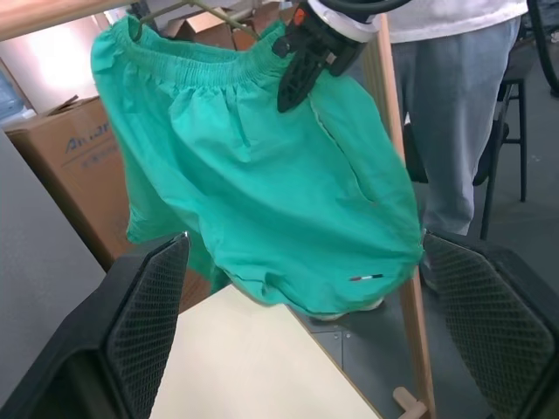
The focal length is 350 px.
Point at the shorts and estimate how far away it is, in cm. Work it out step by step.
Pixel: (270, 191)
Opposite edges: (250, 48), (267, 304)
Apparent size = √((267 - 250)² + (304 - 48)²) = 257 px
Real size ≈ 27.2 cm
Distance = focal length × real size / apparent size = 350 × 27.2 / 257 = 37.0 cm
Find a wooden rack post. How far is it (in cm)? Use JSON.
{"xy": [414, 336], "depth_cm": 77.2}
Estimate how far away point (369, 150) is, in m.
0.36
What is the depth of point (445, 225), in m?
1.14
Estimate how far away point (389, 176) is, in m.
0.37
